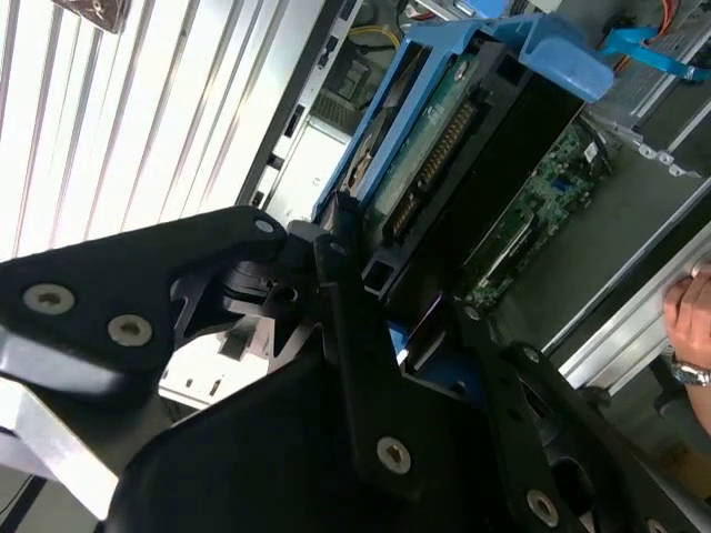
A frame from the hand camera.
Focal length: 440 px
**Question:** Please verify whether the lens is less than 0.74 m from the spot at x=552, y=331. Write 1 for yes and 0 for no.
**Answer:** 1

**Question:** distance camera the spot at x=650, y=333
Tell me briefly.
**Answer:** The spot at x=650, y=333 appears at a camera distance of 0.650 m.

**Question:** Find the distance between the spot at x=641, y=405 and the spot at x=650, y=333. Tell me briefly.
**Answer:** The spot at x=641, y=405 and the spot at x=650, y=333 sit about 1.595 m from each other.

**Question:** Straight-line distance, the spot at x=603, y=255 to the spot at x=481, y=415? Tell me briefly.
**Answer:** The 3D distance between the spot at x=603, y=255 and the spot at x=481, y=415 comes to 0.417 m.

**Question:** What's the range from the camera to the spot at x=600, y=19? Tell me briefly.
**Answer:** The distance between the lens and the spot at x=600, y=19 is 0.436 m.

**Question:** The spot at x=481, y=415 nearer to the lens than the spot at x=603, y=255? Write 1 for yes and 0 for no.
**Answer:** 1

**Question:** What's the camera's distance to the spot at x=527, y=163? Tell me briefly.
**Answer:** The spot at x=527, y=163 appears at a camera distance of 0.117 m.

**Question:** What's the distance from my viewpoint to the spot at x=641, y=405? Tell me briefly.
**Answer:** The spot at x=641, y=405 sits 1.913 m from the camera.

